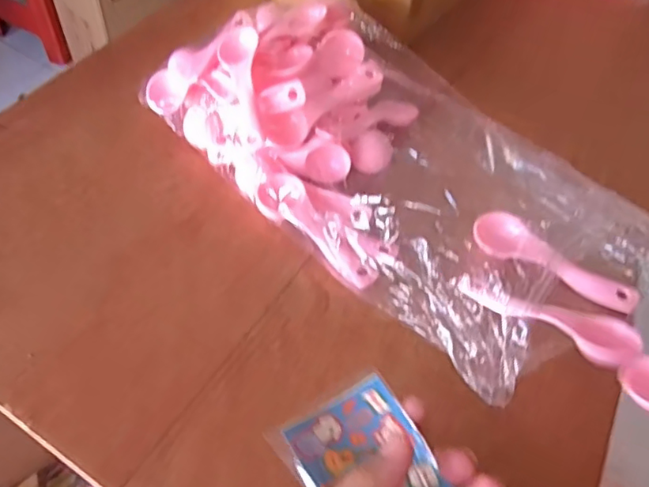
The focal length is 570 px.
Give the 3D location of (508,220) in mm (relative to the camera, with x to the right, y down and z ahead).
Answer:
(131, -16, 418)

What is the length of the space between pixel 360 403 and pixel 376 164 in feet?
0.744

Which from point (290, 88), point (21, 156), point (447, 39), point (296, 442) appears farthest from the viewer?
point (447, 39)

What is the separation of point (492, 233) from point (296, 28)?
0.774 feet

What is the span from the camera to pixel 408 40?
58.5 cm

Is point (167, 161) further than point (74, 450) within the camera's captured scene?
Yes

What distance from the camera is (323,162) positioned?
1.479ft

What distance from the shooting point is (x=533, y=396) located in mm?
349

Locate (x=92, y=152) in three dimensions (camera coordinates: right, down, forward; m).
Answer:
(-0.201, -0.078, 0.484)

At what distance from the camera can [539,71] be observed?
594 mm

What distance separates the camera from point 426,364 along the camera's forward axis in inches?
14.36

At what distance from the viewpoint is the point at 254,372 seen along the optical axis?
0.354 meters

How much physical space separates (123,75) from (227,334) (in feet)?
0.962

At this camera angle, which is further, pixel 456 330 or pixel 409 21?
pixel 409 21

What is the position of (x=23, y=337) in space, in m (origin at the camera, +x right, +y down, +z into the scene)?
(-0.196, 0.062, 0.363)

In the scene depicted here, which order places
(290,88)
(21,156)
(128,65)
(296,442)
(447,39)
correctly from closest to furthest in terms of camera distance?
(296,442), (290,88), (21,156), (128,65), (447,39)

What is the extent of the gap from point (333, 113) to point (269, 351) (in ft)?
0.669

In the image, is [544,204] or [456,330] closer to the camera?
[456,330]

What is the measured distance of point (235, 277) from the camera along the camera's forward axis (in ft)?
1.320

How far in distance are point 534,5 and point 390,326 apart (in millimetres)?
482

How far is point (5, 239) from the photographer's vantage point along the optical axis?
0.425m

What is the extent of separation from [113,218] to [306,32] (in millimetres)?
222

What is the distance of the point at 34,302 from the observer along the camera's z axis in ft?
1.258
